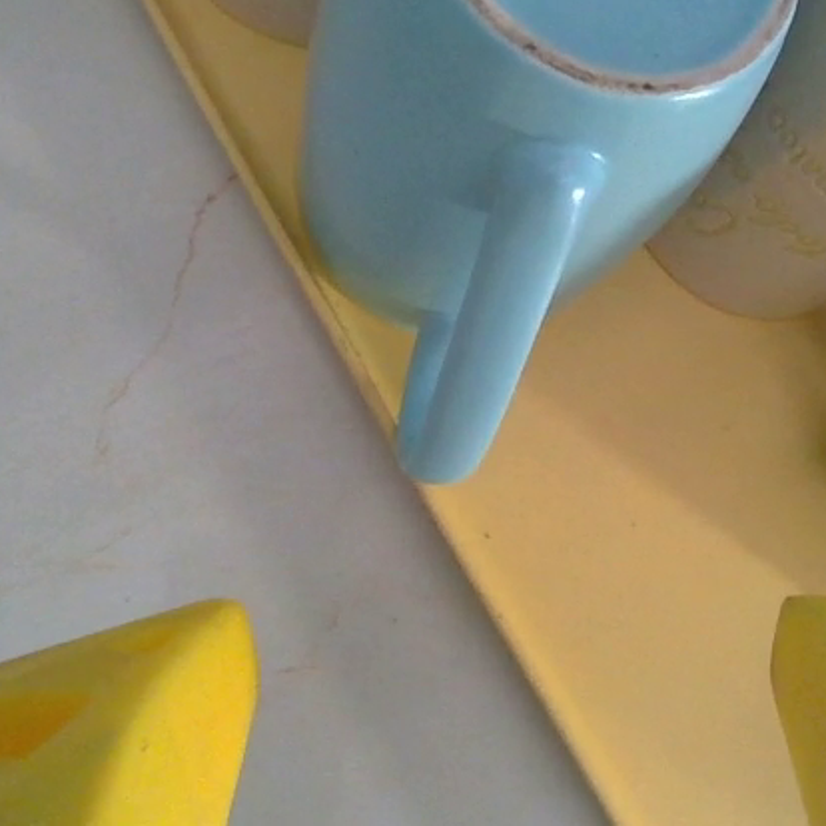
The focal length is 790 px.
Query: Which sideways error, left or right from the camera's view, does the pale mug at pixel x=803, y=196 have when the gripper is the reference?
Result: Right.
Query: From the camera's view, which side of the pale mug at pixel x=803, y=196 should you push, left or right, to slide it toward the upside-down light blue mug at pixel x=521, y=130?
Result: Right.
